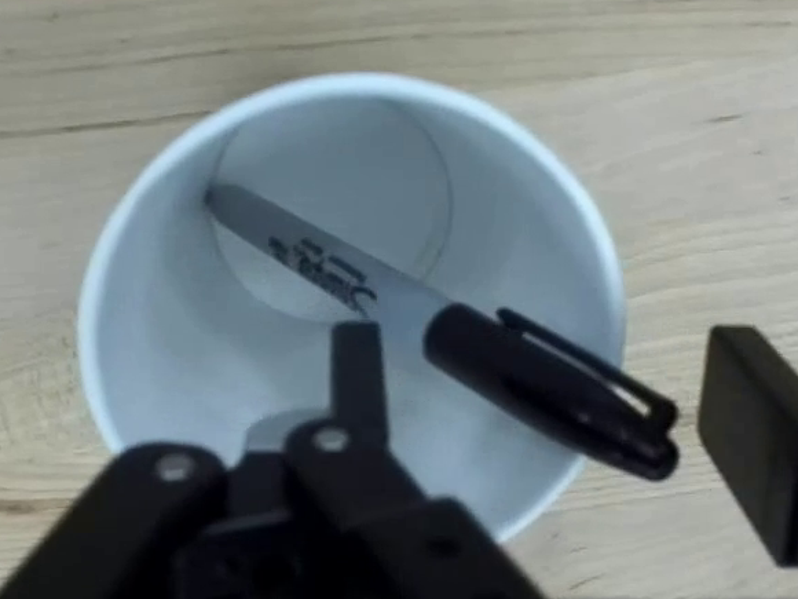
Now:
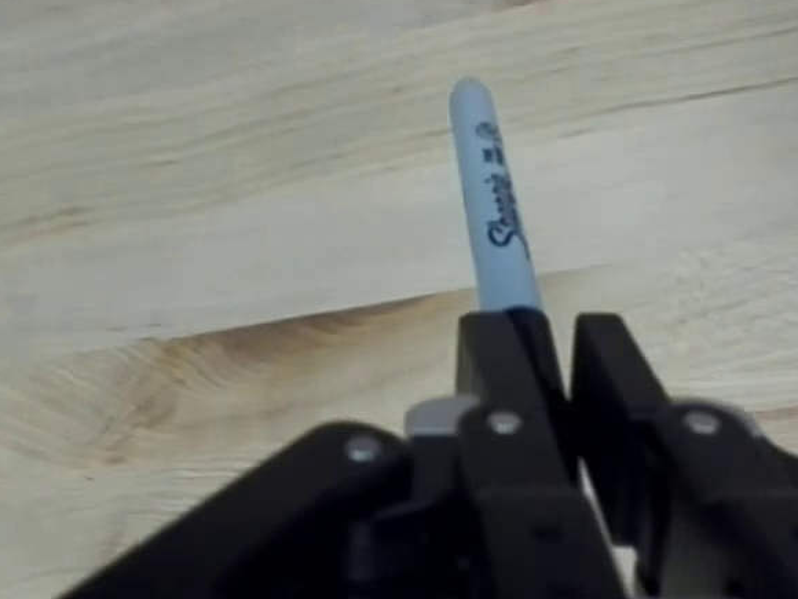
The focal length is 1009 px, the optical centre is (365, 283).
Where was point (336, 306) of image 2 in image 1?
out of view
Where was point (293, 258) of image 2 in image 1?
out of view
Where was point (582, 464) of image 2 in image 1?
on the gripper
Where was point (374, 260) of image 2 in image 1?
out of view
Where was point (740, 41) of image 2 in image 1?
[118, 67]
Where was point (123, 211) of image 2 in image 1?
out of view
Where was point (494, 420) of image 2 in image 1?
on the gripper
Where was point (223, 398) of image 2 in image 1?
out of view
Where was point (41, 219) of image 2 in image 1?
out of view
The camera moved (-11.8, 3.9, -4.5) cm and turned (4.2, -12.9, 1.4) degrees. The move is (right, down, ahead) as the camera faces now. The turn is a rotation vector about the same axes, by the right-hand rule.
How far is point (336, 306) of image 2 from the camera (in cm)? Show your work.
In image 1: out of view, so can't triangulate
Depth ≈ 34.3 cm
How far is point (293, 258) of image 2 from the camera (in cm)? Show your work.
In image 1: out of view, so can't triangulate
Depth ≈ 34.1 cm
